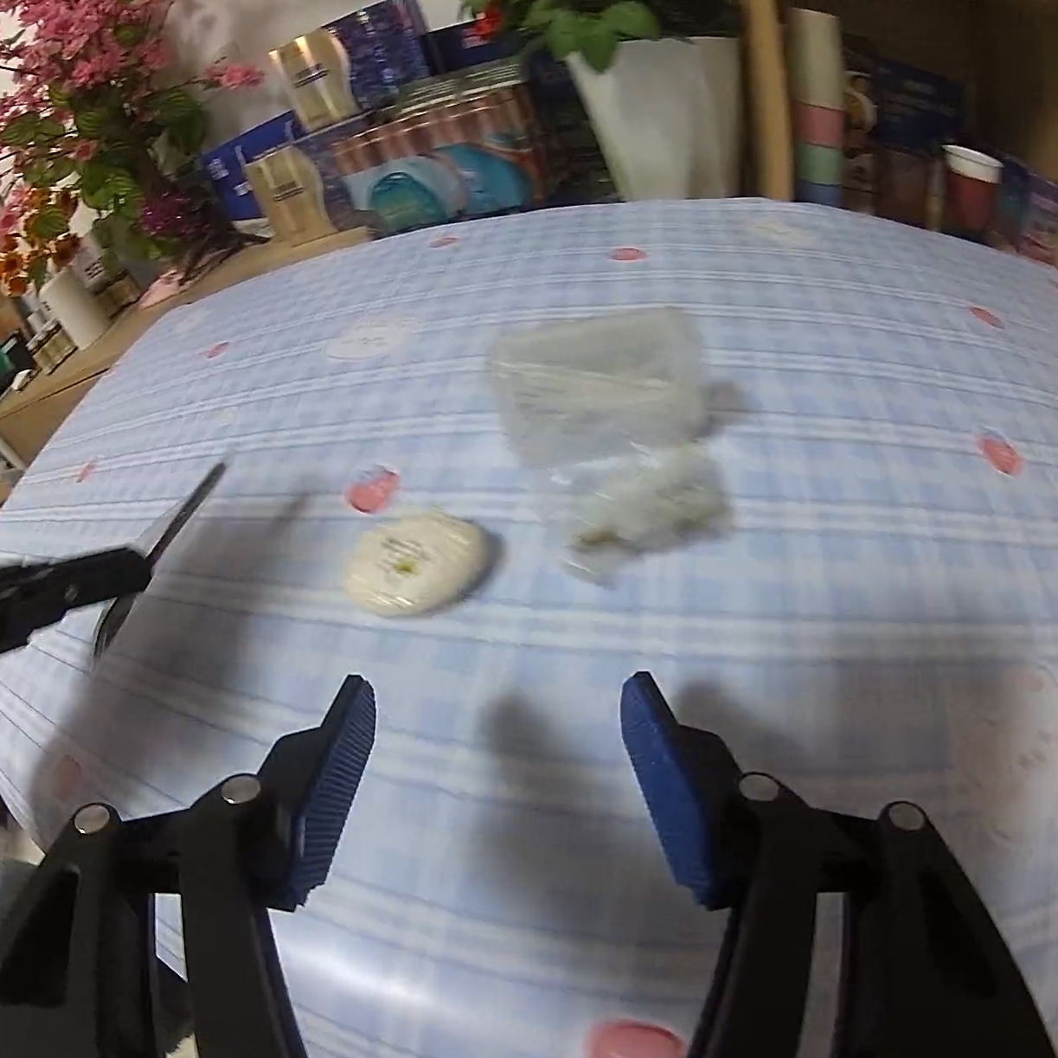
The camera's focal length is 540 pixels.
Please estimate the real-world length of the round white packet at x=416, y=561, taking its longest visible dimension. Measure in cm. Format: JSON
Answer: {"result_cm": 5.5}
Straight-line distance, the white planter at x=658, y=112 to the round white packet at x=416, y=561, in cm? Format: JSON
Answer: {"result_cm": 46.0}
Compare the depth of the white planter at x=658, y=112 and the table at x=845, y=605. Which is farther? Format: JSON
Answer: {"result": "white planter"}
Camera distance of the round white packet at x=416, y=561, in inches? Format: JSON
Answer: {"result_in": 7.2}
